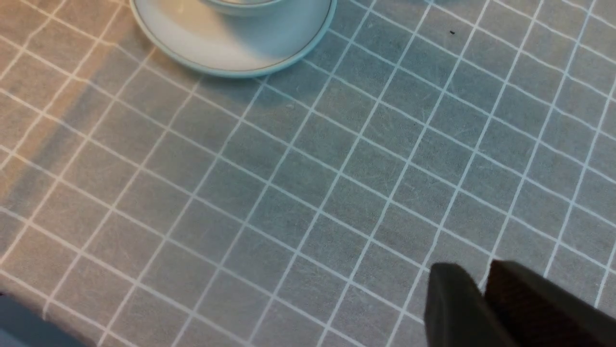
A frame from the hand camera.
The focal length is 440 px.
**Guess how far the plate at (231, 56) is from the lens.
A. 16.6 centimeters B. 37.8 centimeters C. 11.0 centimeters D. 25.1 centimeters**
B

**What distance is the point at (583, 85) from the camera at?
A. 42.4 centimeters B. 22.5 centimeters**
A

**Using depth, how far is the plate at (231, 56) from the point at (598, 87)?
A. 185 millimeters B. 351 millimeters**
B

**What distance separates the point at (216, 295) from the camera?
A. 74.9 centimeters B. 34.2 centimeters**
B

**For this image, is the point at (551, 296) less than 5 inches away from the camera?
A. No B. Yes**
B

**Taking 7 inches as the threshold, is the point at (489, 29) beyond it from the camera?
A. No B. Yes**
B

